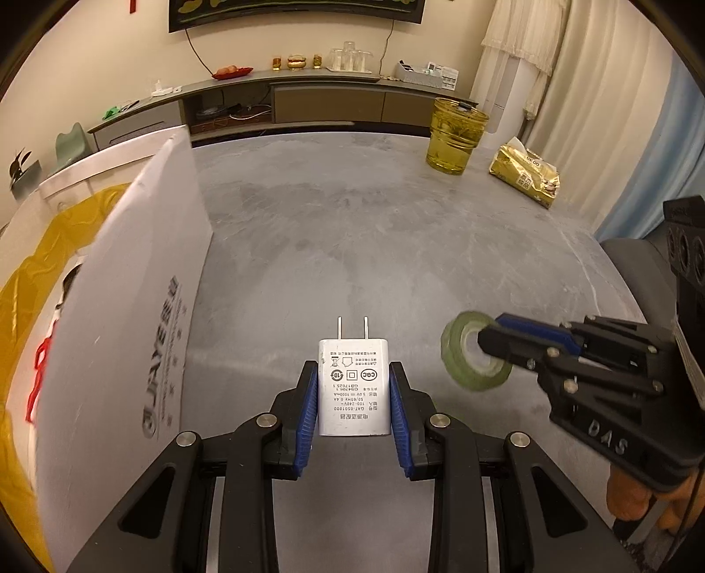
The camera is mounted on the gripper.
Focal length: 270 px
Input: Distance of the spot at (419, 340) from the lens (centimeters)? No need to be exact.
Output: 21 cm
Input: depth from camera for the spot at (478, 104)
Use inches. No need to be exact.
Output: 49 in
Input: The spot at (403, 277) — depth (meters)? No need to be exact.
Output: 0.24 m
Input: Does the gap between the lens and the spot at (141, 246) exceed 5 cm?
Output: yes
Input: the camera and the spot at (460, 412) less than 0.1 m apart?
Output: no
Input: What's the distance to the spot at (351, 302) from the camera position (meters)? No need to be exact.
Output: 0.22 m
